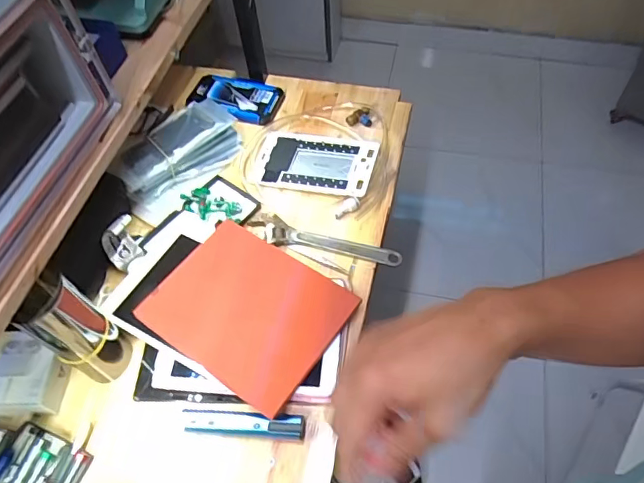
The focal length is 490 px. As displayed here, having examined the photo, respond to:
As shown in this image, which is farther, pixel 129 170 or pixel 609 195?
pixel 609 195

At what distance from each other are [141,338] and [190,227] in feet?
0.591

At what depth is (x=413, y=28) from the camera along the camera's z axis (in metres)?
1.794

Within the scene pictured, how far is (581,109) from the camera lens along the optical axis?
170.4 centimetres

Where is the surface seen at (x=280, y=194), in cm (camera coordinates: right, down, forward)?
(-6.7, -7.7, 80.2)

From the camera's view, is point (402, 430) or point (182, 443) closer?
point (402, 430)

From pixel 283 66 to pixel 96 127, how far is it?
4.843ft

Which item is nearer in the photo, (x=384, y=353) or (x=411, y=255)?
(x=384, y=353)

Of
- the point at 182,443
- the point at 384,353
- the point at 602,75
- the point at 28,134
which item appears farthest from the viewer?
the point at 602,75

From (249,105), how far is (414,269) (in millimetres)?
754

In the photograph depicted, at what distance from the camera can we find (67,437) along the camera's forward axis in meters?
0.607

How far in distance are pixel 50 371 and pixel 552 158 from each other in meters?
1.684

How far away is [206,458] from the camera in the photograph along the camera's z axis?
1.960ft

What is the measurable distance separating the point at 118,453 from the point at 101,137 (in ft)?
1.269

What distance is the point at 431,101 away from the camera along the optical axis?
1.852 m

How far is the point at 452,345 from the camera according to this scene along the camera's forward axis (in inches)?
11.45

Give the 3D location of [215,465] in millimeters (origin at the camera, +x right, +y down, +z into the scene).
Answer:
(-128, 269, 594)

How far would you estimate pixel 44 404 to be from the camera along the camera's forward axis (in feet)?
1.981

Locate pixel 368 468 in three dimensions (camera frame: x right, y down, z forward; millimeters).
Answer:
(28, 140, 305)

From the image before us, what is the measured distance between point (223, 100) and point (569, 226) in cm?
147.0

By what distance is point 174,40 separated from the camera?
0.561 m

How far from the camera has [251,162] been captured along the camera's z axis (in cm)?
84.2

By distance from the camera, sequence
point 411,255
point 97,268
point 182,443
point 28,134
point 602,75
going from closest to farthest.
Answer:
point 28,134 → point 182,443 → point 97,268 → point 411,255 → point 602,75
